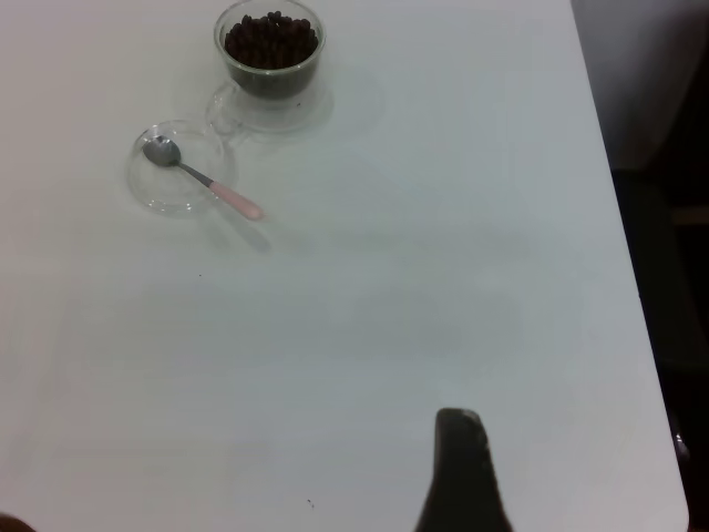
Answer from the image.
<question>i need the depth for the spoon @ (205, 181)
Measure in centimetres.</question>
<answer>Roughly 54.3 cm from the viewpoint.</answer>
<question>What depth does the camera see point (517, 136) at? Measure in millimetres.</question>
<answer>588 mm or so.</answer>
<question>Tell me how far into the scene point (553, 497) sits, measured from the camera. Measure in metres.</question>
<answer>About 0.444 m.</answer>
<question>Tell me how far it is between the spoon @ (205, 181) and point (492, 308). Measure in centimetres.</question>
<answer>24.8 cm</answer>
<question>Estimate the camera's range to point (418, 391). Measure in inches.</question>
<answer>The camera is 18.7 in from point (418, 391).</answer>
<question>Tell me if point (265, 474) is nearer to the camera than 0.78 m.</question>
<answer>yep</answer>
